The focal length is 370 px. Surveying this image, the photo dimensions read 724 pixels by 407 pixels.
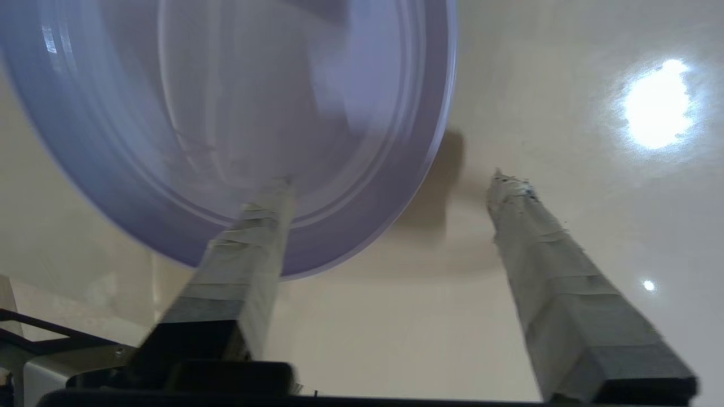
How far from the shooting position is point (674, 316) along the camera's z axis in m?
0.144

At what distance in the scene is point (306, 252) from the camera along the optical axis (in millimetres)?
156

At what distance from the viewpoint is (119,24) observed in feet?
0.540

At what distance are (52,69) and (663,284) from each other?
0.266 metres

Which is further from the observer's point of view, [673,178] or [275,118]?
[275,118]

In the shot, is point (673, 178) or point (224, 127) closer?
point (673, 178)

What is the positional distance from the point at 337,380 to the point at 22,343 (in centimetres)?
41.0

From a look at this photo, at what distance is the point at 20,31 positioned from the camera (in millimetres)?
152

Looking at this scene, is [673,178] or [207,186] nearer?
[673,178]

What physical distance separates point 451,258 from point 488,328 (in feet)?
0.126

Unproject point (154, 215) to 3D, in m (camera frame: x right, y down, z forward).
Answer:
(-0.106, 0.006, 0.182)

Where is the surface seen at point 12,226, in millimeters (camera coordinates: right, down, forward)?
(-217, 14, 220)

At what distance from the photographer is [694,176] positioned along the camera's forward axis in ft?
0.414

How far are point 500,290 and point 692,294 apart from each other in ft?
0.226

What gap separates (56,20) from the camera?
6.25 inches

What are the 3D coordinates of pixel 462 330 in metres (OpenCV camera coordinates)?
(0.045, 0.059, 0.170)

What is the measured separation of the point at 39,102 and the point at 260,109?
96mm

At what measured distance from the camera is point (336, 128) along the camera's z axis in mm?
161

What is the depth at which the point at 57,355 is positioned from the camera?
395 mm

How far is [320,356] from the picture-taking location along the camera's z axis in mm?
200

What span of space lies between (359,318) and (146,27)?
0.170m
